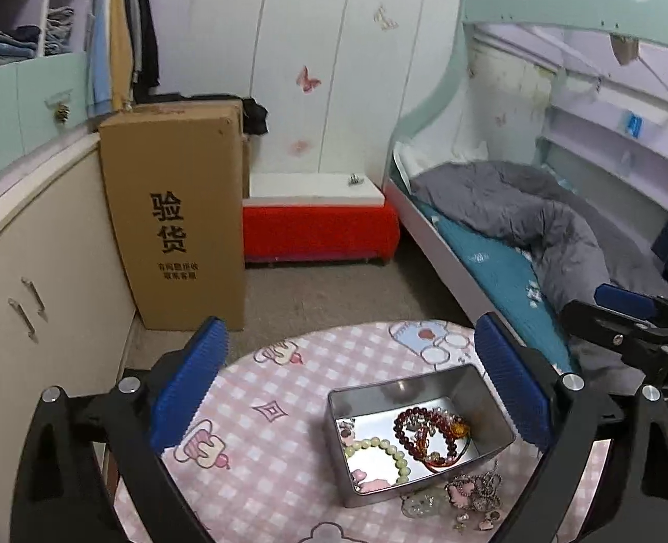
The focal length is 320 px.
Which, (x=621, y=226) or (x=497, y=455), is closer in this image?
(x=497, y=455)

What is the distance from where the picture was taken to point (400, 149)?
1573 millimetres

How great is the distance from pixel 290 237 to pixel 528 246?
3.427ft

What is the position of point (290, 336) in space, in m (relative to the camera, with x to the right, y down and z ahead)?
(-0.178, 0.267, 1.276)

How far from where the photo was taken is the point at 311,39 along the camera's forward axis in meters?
1.209

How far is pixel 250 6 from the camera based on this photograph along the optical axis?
1043 mm

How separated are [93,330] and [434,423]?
95.2 cm

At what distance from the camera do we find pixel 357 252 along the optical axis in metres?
1.585

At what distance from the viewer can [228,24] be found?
1074mm

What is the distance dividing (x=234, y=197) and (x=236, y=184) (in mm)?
40

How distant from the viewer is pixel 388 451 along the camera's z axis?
10.45 inches

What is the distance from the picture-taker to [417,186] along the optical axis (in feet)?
4.646

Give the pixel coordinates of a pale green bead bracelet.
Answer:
(389,449)

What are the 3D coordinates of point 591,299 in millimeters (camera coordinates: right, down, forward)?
(699, 104, 664)

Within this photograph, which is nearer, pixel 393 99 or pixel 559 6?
pixel 559 6

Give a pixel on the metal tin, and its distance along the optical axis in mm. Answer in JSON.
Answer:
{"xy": [496, 419], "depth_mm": 238}

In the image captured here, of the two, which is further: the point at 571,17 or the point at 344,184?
the point at 344,184

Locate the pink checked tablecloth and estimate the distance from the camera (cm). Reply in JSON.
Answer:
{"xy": [267, 474], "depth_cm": 23.9}

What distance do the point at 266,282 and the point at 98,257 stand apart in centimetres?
82.0

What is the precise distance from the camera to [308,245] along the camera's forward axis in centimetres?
149.3

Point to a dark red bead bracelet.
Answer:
[421, 431]
